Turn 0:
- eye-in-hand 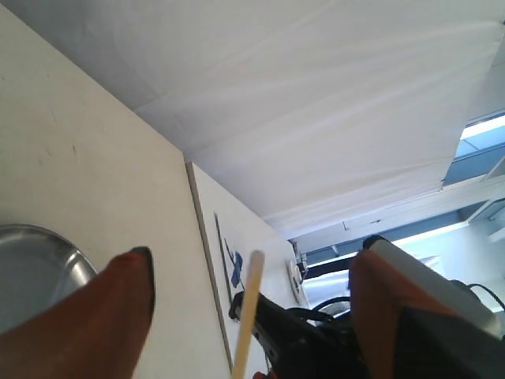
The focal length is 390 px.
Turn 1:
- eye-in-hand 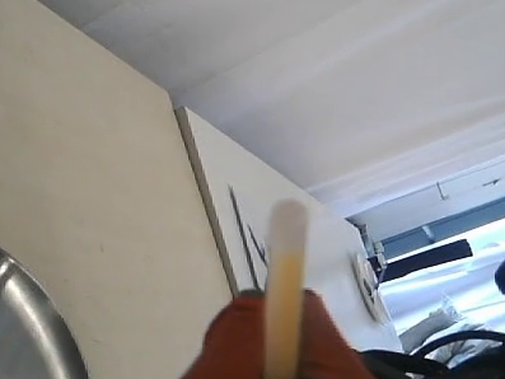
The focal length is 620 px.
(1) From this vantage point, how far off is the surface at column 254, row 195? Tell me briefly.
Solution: It's roughly 116.5 cm from the lens.
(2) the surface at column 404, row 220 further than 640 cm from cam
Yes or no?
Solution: No.
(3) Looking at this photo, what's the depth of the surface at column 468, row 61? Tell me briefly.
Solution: The surface at column 468, row 61 sits about 132.2 cm away.
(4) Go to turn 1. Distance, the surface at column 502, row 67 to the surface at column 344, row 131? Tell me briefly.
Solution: roughly 38.6 cm
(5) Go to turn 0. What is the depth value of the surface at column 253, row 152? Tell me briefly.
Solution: Roughly 122.2 cm.
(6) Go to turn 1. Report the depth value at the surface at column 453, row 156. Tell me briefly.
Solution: 183.2 cm or so.
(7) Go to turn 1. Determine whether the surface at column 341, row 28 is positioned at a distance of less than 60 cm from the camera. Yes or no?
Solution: No.
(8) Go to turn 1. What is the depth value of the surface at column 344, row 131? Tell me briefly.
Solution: Roughly 145.0 cm from the viewpoint.
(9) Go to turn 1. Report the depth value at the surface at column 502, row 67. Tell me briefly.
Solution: It's about 140.1 cm away.
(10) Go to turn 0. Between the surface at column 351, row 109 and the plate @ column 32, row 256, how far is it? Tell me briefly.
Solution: roughly 93.6 cm
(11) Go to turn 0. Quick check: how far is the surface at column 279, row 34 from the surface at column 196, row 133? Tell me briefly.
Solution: Just about 36.4 cm.
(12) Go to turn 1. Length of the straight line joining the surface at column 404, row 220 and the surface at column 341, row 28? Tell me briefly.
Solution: It comes to 252.8 cm.
